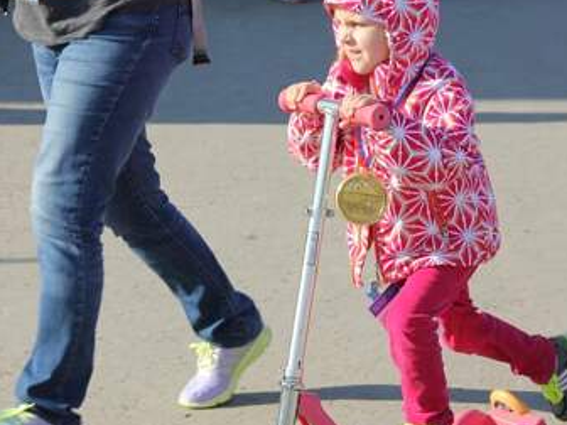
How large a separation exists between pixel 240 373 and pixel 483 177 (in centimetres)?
144

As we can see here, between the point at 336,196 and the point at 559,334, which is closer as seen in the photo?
the point at 336,196

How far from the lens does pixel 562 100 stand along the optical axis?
1752 cm

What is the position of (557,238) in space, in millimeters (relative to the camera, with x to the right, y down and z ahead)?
(969, 92, 13275)

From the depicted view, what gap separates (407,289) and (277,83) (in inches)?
366

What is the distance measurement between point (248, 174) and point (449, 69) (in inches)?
240

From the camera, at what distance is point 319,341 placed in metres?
11.2

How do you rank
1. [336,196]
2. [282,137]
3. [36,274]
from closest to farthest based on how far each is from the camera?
[336,196], [36,274], [282,137]

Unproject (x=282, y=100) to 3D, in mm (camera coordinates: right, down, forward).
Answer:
(-2, -259, 8672)

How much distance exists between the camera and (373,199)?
27.5ft

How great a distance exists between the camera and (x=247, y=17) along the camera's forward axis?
21736 millimetres

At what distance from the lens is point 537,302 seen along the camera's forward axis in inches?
468

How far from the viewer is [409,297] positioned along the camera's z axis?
892cm

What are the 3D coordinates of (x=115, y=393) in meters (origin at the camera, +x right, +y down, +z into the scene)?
(-0.47, 0.50, 10.41)

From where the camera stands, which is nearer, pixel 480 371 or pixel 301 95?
pixel 301 95

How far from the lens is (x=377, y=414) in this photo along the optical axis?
10.1 metres

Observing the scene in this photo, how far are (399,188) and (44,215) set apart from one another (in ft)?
2.97

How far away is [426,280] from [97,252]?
0.84 metres

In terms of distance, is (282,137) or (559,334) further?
(282,137)

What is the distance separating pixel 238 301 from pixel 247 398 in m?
0.29

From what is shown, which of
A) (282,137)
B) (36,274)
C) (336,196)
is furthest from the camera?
(282,137)

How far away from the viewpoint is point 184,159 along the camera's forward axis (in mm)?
15390

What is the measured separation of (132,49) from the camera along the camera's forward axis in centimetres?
906
